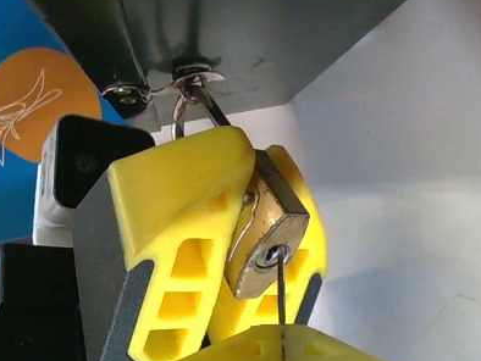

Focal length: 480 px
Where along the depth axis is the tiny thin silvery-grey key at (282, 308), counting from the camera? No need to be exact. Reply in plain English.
It's 5 inches away.
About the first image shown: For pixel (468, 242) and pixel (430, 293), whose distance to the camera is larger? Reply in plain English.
Pixel (430, 293) is further.
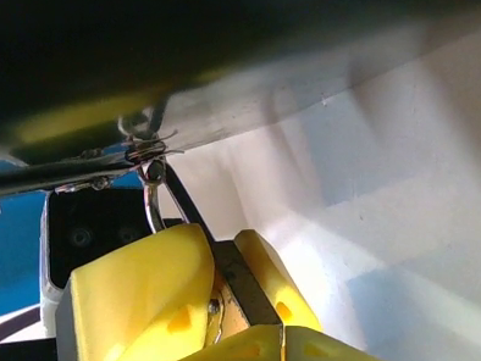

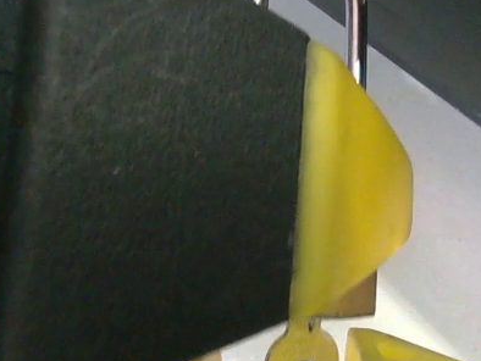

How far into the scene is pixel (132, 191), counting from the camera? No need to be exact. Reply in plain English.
Estimated at 2 inches.
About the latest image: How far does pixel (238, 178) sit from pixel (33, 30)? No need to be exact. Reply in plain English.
That's roughly 1 inch.
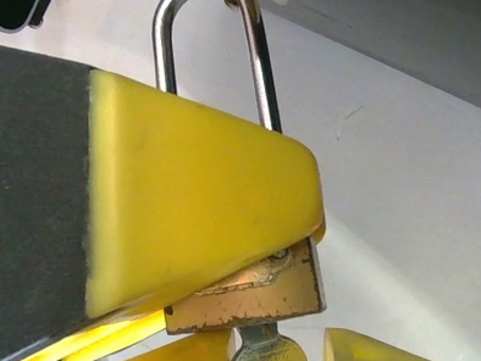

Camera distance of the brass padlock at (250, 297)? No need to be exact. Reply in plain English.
Close to 3 inches.
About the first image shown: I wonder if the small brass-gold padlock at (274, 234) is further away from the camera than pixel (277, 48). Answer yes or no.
no
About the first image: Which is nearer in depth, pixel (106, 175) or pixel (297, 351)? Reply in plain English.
Pixel (297, 351) sits closer.
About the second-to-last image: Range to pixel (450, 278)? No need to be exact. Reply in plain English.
Pixel (450, 278) sits about 5 inches away.
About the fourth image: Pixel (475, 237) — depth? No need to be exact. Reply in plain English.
The camera is 5 inches from pixel (475, 237).
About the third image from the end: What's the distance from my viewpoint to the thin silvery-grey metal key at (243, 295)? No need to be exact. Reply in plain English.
About 4 inches.
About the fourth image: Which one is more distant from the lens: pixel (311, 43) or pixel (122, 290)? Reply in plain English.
The farther one is pixel (311, 43).
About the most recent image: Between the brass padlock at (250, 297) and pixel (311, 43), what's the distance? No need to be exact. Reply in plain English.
Looks like 5 inches.
